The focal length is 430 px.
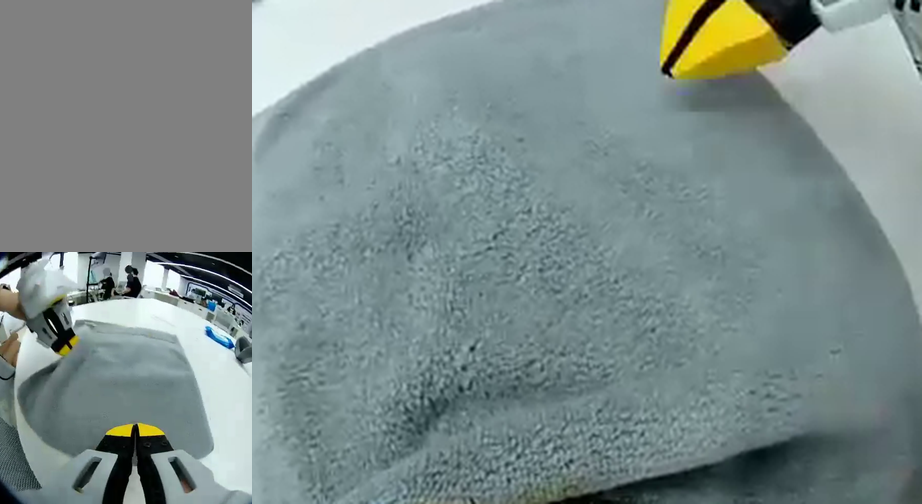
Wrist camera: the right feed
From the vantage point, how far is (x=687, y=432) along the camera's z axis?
10.9cm

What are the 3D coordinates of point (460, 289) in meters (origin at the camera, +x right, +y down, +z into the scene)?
(-0.042, 0.012, 0.137)

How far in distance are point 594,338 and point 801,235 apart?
9.1 cm

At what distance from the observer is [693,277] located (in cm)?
14.2

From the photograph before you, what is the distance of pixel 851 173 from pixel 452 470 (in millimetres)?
200

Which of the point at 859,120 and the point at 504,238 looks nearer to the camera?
the point at 504,238

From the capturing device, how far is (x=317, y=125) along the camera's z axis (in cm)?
19.1

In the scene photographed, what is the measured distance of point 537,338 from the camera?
0.127 m

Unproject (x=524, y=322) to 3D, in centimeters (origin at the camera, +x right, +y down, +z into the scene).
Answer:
(-1.9, 2.1, 13.0)

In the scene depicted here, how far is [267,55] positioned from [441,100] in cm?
21.3

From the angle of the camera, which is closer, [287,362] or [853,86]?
[287,362]

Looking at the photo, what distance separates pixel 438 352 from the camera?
123 mm

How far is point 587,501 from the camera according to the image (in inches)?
4.00

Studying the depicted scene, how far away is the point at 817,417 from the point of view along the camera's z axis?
114mm

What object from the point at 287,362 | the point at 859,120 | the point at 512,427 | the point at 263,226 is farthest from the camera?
the point at 859,120

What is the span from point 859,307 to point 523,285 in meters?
0.124

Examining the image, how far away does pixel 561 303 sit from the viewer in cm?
13.5

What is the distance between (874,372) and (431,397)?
149 mm

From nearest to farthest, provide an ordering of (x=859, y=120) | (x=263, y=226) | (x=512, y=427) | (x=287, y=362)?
(x=512, y=427)
(x=287, y=362)
(x=263, y=226)
(x=859, y=120)

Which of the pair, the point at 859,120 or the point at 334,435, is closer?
the point at 334,435

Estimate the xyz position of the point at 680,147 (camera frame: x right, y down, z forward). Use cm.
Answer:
(3.9, -4.3, 17.0)

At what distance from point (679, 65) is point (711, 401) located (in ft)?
0.414

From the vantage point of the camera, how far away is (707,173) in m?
0.164
